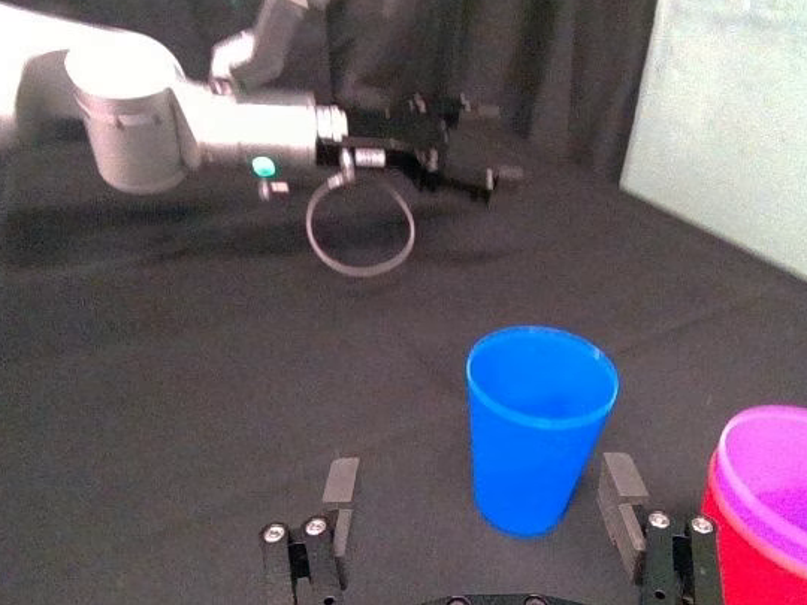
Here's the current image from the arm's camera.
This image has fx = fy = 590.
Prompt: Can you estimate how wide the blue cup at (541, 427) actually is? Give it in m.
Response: 0.055 m or so.

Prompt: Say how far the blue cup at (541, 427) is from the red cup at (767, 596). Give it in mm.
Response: The distance is about 90 mm.

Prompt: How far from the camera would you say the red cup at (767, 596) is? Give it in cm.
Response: Depth: 19.0 cm.

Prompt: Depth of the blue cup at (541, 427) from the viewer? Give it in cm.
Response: About 22.4 cm.

